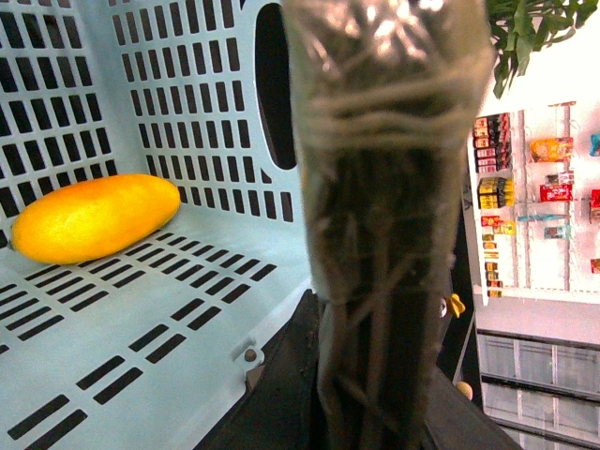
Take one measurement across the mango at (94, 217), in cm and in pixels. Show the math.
True size ~ 5.8 cm
Edge pixels: (86, 181), (104, 256)
Apparent size = sqrt((104 - 86)**2 + (256 - 181)**2) = 77 px
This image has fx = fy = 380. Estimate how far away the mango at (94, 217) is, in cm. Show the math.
Distance = focal length * true size / apparent size = 380 * 5.8 / 77 = 28.6 cm
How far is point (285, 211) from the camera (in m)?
0.28
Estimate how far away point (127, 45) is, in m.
0.29
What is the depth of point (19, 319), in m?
0.23
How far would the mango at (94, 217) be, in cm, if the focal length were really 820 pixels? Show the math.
Distance = focal length * true size / apparent size = 820 * 5.8 / 77 = 61.8 cm
